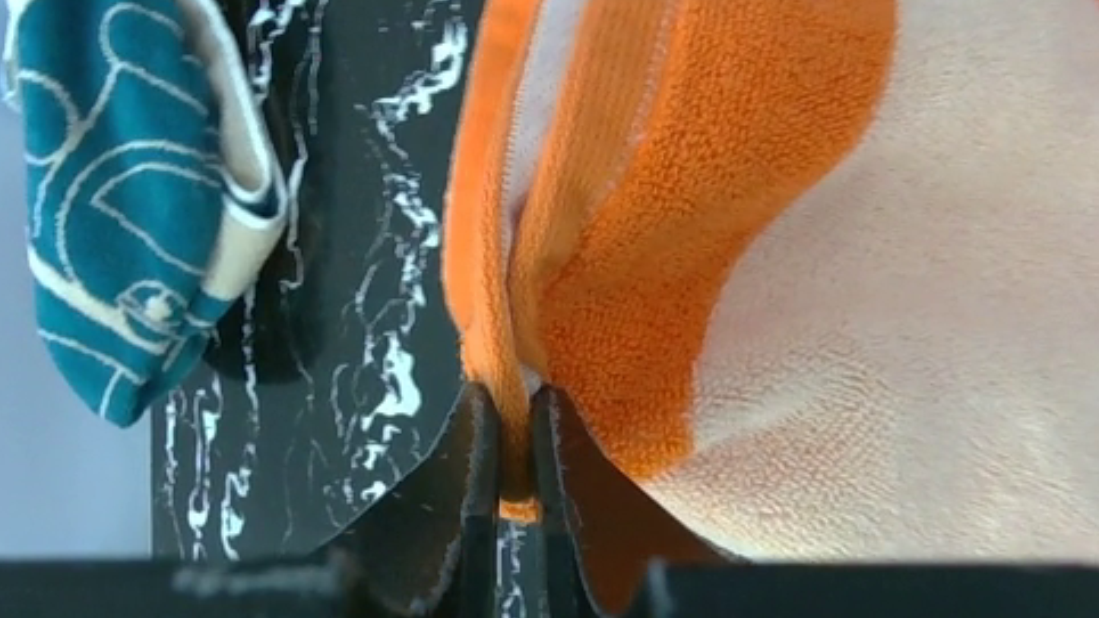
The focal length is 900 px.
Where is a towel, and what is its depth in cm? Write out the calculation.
Position in the image: (158, 190)
Endpoints: (25, 137), (248, 92)
Span in the image = sqrt((248 - 25)**2 + (137 - 92)**2) = 227 px
Real span ~ 10.8 cm
Distance = focal length * real span / span in the image = 900 * 10.8 / 227 = 42.8 cm
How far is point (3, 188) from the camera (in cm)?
52.4
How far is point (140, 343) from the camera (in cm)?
45.6
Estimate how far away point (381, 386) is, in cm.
42.6
